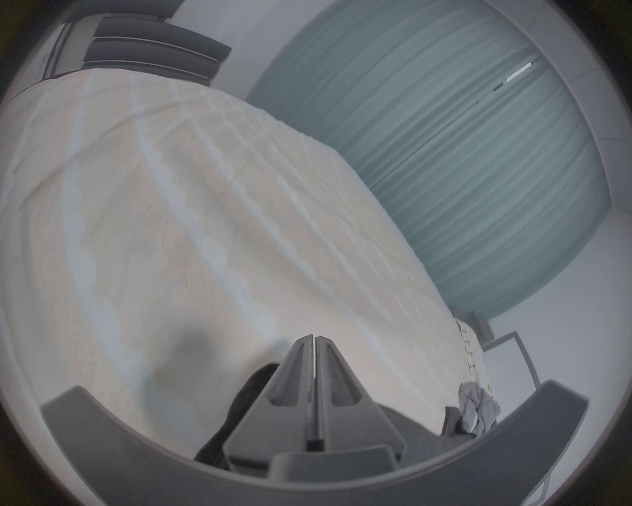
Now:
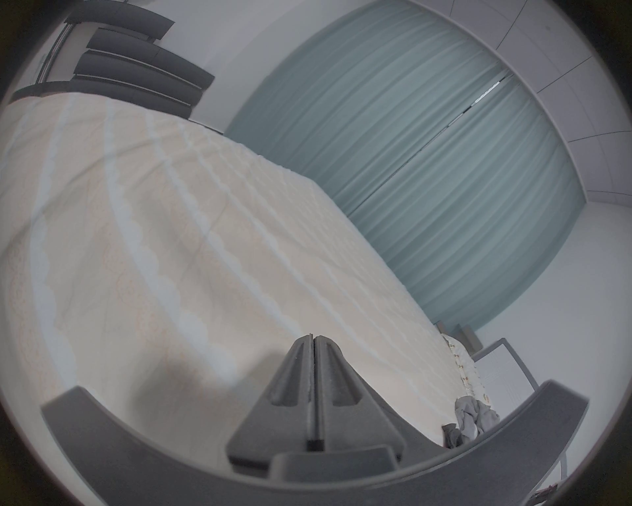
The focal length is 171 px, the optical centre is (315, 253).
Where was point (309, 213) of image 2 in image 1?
[330, 177]
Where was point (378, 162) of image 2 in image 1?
[404, 135]
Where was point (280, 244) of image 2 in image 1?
[300, 198]
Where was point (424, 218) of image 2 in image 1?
[448, 196]
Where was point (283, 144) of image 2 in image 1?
[305, 113]
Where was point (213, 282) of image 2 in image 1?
[236, 219]
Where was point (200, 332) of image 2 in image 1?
[220, 258]
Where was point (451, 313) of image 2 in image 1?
[467, 298]
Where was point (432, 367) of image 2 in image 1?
[441, 344]
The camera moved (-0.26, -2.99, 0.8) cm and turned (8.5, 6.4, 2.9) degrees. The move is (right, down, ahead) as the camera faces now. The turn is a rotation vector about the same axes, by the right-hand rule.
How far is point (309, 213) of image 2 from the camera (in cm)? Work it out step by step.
In image 1: (330, 177)
Lens distortion: small
Without the rotation = (330, 177) rotated by (-8.5, -6.4, -2.9) degrees = (308, 206)
Shift in y = 206 - 213 = -7 px, too small to triangulate
Depth ~ 47.9 cm
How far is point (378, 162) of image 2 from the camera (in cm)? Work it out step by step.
In image 1: (404, 135)
Lens distortion: too large to triangulate
Depth ~ 119.1 cm
